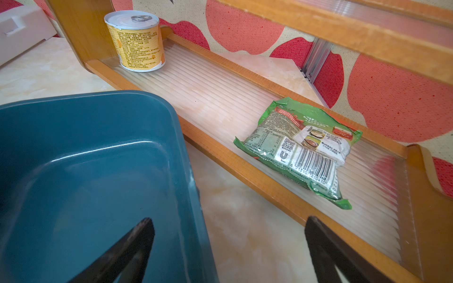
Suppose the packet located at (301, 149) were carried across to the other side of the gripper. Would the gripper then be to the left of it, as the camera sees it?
No
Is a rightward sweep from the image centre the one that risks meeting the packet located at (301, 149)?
Yes
